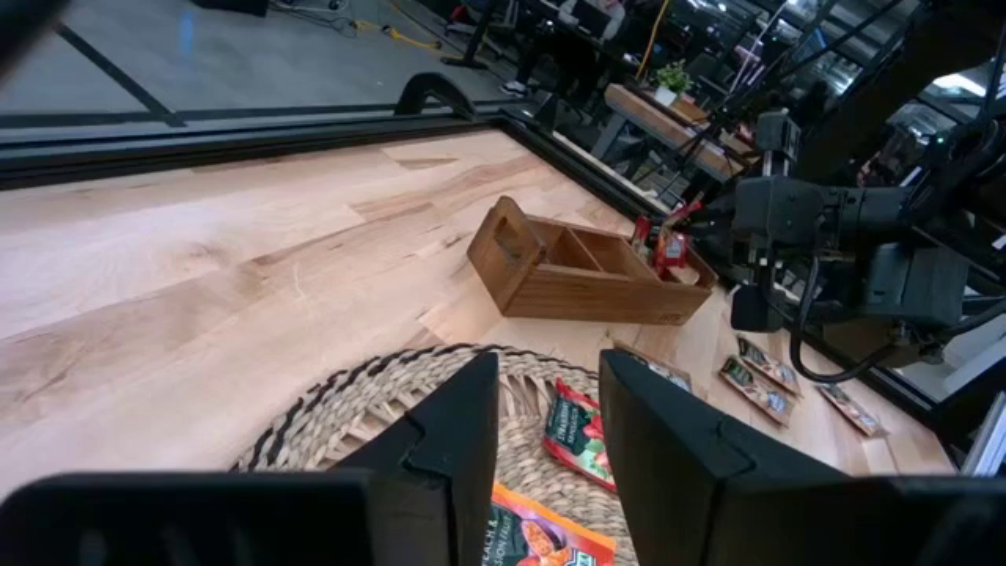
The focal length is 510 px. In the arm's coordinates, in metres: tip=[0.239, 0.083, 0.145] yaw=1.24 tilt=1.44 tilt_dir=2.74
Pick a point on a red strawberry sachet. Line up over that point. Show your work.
Red strawberry sachet: at (574, 430)
Spot straight below the gripper: below the picture
Error right in the picture ≈ 0.101 m
Error up in the picture ≈ 0.145 m
Picture right, in the arm's axes = (cos(yaw), sin(yaw)) = (cos(1.24), sin(1.24)) = (0.325, 0.946)
Picture up, in the arm's axes = (-sin(yaw), cos(yaw)) = (-0.946, 0.325)
Move = error right × picture right + error up × picture up = 0.101 × (0.325, 0.946) + 0.145 × (-0.946, 0.325) = (-0.104, 0.143) m
New position = tip + move = (0.239, 0.083) + (-0.104, 0.143) = (0.135, 0.226) m
Length of the move = √((-0.104)² + 0.143²) = 0.177 m
Lined up already (within 0.02 m)? 0.177 ≥ 0.02, so no
